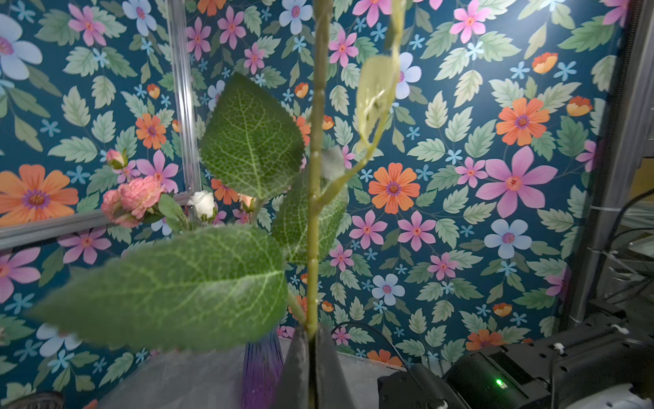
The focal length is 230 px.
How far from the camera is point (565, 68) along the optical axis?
434mm

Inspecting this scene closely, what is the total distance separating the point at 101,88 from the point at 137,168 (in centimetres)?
17.9

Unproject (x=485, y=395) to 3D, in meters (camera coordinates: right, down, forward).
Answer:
(0.194, 0.199, 0.257)

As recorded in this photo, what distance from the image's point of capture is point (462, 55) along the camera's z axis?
1.566 ft

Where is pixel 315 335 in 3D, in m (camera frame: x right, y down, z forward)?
(0.000, 0.044, 0.083)

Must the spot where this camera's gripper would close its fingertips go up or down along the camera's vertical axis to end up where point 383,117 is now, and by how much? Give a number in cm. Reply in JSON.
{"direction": "up", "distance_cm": 8.8}

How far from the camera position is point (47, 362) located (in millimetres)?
458

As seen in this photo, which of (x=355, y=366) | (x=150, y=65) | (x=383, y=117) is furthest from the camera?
(x=150, y=65)

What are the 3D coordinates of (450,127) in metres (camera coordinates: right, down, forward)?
(0.306, -0.168, 0.511)

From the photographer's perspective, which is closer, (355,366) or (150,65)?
(355,366)

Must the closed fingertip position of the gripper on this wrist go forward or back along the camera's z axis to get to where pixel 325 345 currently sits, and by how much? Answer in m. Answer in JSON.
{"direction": "back", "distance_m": 0.018}

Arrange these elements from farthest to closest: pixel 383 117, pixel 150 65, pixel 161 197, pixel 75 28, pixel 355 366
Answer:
pixel 150 65, pixel 75 28, pixel 161 197, pixel 383 117, pixel 355 366

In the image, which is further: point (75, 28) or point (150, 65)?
point (150, 65)

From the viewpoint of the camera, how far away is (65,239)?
0.475 meters

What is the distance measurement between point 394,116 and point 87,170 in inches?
27.59

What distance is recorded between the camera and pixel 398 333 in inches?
25.65

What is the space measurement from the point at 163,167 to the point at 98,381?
518 mm

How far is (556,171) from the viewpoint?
1.541 feet

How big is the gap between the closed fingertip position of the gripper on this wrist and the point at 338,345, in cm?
71.4

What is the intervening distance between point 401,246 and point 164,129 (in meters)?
0.735

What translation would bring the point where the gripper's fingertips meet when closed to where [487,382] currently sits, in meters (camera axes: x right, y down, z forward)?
(0.201, 0.137, 0.168)

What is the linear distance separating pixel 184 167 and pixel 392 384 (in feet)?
2.477

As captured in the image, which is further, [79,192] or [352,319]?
[352,319]

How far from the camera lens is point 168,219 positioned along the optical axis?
426 millimetres

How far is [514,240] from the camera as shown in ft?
1.699

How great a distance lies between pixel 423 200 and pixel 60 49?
2.695ft

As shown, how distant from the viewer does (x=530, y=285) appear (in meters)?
0.526
